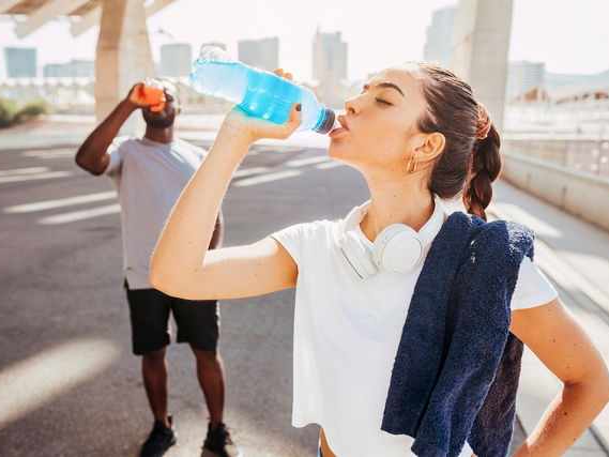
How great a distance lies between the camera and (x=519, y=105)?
94.6 ft

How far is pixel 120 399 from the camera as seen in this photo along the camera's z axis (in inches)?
136

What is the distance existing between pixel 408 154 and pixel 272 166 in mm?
16395

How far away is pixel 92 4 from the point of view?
3148cm

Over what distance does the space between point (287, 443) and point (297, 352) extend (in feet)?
5.67

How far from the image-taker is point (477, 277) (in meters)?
1.17

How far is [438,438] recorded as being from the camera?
1.18 m

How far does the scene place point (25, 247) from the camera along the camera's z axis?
7.27m

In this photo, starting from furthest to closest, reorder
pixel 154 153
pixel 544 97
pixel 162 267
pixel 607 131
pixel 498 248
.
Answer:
pixel 544 97
pixel 607 131
pixel 154 153
pixel 162 267
pixel 498 248

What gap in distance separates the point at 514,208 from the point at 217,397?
8943 millimetres

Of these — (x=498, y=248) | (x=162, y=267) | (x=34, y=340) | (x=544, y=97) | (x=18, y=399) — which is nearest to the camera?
(x=498, y=248)

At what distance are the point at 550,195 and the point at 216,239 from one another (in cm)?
1025

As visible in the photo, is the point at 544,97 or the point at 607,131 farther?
the point at 544,97

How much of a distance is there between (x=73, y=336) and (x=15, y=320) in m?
0.79

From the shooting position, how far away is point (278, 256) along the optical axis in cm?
157

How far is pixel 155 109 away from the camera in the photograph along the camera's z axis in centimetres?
276

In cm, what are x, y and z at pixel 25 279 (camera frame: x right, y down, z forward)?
(-338, 62, 595)

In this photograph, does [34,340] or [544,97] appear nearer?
[34,340]

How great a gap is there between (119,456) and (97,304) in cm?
259

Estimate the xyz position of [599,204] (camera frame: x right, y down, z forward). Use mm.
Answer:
(5373, -429, 8677)

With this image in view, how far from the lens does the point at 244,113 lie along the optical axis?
132 centimetres

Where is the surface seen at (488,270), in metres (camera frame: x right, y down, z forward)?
(0.45, 0.10, 1.16)

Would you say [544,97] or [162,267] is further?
[544,97]
